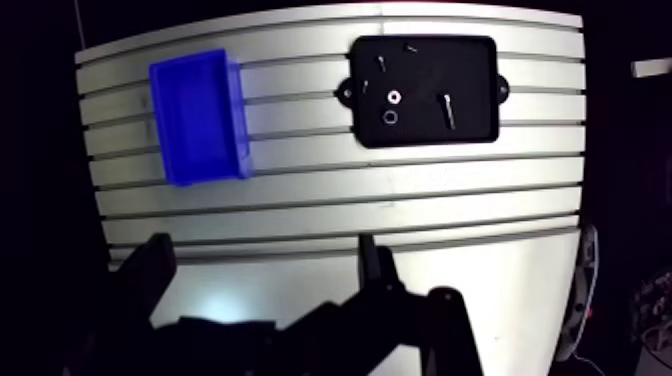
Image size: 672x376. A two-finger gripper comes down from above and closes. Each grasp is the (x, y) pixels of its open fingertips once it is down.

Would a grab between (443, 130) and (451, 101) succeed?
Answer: No

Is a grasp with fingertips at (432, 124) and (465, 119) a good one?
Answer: Yes

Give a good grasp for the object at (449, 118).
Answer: [[435, 115], [459, 107]]

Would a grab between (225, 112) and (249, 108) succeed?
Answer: Yes

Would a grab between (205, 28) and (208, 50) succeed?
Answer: No

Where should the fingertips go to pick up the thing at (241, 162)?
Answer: [[149, 115], [187, 105]]

